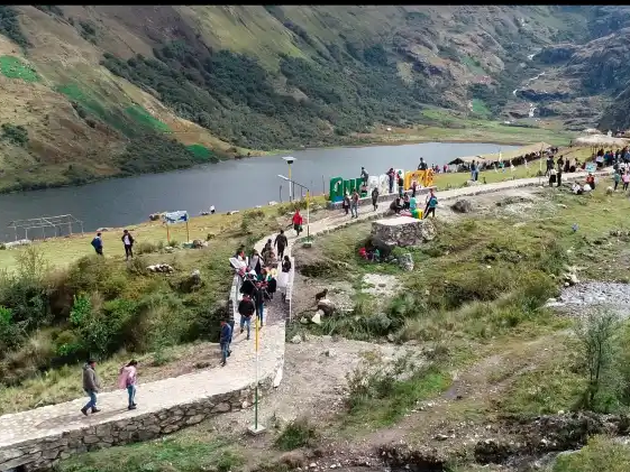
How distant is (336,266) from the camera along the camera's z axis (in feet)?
84.3

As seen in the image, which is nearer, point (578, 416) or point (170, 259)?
point (578, 416)

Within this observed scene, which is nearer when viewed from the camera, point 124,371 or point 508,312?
point 124,371

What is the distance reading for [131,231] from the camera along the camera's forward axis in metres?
43.0

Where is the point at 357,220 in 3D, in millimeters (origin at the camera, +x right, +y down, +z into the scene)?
(2133, -762, 30934)

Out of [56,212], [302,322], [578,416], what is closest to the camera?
[578,416]

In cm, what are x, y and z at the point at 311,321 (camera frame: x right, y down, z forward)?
(-10, 292, 2117)

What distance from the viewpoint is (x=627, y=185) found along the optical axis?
38200 mm

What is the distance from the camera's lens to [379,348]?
1974 centimetres

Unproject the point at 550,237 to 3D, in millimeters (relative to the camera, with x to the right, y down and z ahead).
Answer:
(11604, 54, 30156)

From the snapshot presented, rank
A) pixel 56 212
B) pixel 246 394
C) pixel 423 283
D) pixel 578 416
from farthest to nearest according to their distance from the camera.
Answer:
pixel 56 212 > pixel 423 283 > pixel 246 394 > pixel 578 416

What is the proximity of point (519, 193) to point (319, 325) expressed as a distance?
20774 millimetres

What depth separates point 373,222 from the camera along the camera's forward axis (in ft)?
96.2

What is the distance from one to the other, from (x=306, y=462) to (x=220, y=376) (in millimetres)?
4335

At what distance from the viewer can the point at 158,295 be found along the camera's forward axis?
76.6 feet

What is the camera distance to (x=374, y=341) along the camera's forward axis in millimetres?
20531

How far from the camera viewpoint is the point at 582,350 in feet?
53.7

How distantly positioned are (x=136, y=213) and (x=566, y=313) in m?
55.7

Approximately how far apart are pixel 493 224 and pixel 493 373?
1618cm

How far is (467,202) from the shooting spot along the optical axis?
3413cm

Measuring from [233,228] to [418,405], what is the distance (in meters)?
21.3

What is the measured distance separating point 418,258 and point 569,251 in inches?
300

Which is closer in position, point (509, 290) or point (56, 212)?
point (509, 290)
